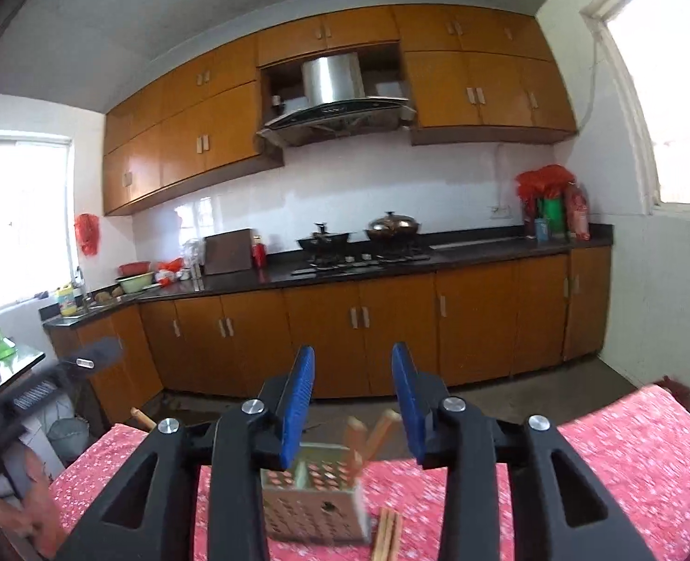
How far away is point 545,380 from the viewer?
130.3 cm

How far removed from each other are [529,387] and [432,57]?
199.2 centimetres

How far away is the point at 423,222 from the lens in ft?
5.96

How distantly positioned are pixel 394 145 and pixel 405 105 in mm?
439

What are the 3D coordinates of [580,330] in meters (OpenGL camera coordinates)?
(1.372, -0.296, -1.250)

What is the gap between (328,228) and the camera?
1906mm

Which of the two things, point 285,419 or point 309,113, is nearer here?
point 285,419

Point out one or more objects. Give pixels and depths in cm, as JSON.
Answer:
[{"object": "holder", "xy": [317, 514], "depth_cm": 22.5}]

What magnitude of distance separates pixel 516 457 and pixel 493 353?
1532 millimetres

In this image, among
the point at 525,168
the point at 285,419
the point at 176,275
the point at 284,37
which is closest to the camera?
the point at 285,419

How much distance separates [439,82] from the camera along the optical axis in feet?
4.23

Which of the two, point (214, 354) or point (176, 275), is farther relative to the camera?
point (176, 275)

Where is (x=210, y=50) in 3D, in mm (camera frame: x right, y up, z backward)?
(-978, 1634, -1386)

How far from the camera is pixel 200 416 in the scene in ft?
4.96

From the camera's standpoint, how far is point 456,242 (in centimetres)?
179.5

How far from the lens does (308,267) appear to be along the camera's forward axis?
1.64 m

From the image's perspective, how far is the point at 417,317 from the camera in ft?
4.50

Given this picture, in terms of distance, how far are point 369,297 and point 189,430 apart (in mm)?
1318
